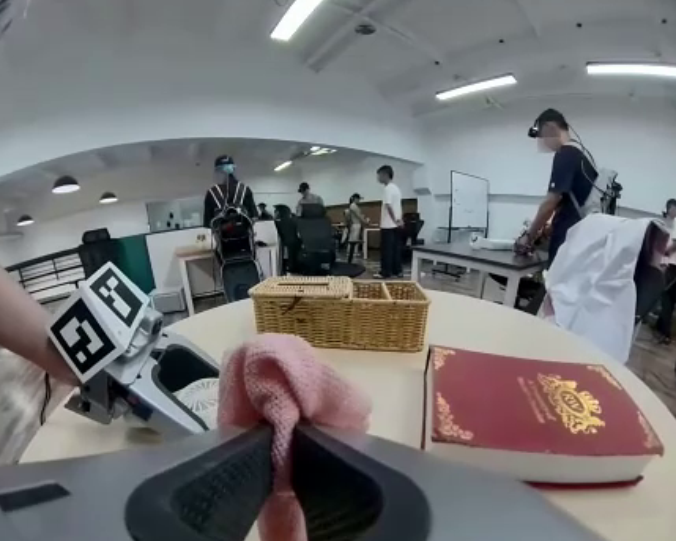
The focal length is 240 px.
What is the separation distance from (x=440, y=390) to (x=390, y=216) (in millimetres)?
3805

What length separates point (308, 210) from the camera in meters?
2.723

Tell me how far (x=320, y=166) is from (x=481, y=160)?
334.8cm

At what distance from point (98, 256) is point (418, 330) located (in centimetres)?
322.3

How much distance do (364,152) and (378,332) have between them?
450.8 cm

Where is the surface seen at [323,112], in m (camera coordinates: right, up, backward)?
(-0.142, 2.567, -3.615)

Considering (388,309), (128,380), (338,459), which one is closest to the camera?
(338,459)

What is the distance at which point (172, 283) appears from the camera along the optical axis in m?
2.548

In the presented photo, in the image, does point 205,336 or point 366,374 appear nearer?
point 366,374

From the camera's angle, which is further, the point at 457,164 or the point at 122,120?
the point at 457,164

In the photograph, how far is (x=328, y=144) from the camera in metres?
3.776

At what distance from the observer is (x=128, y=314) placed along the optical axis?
159mm

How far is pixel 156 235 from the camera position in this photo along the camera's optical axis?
2.393 meters

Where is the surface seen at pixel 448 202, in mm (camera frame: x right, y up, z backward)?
(2323, 1435, -4946)

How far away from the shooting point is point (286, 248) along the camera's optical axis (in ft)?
10.051

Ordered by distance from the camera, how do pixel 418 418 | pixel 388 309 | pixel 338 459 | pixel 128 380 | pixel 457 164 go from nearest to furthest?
1. pixel 338 459
2. pixel 128 380
3. pixel 418 418
4. pixel 388 309
5. pixel 457 164

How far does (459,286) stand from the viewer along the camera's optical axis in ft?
11.813

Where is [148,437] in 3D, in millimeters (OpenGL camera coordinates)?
(-213, -192, -178)

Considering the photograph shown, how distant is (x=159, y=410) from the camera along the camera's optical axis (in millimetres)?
145

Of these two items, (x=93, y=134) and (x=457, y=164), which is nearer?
(x=93, y=134)

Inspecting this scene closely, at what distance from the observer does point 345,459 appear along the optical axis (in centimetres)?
6.6

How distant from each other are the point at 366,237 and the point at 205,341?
17.578ft

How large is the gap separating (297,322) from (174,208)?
484.6cm
